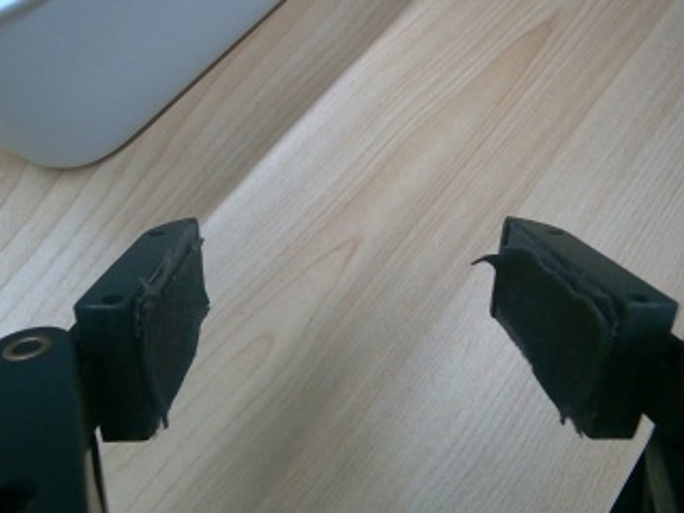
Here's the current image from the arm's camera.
Query: Which sits further from the lens, the spot at pixel (x=364, y=26) or the spot at pixel (x=214, y=270)?
Result: spot at pixel (x=364, y=26)
Query: Tell me the distance from the camera to the spot at pixel (x=54, y=22). (Unit: m)
Result: 0.116
Query: Depth estimate for the spot at pixel (x=338, y=227), please. (Unit: m)
Result: 0.180
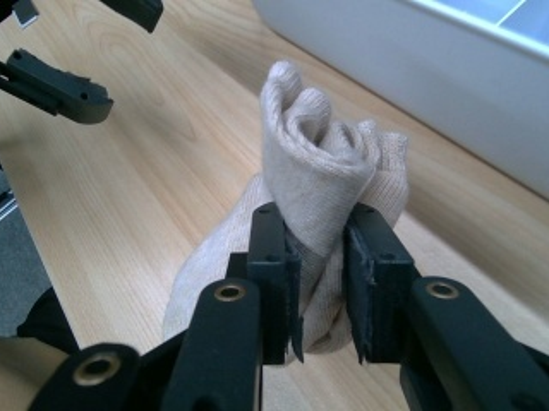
Query: Which sits further from the lens, the spot at pixel (x=151, y=307) or the spot at pixel (x=71, y=77)?
Result: spot at pixel (x=151, y=307)
Query: Tell me the distance from the camera to the spot at pixel (x=434, y=88). (Unit: m)
Result: 0.164
Query: Depth estimate for the spot at pixel (x=4, y=43), please. (Unit: m)
Result: 0.385
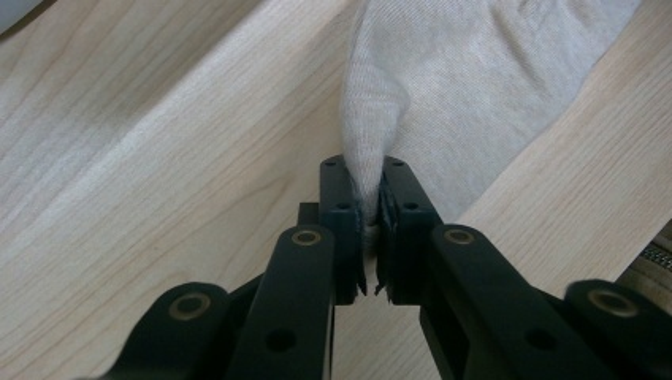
Query: Which sits further from the lens, the spot at pixel (x=397, y=290) or the spot at pixel (x=485, y=92)?
Result: spot at pixel (x=485, y=92)
Query: Tell me the distance from the camera to the spot at pixel (x=54, y=281). (Unit: m)
Result: 0.115
Query: Depth estimate for the spot at pixel (x=202, y=220), please. (Unit: m)
Result: 0.121
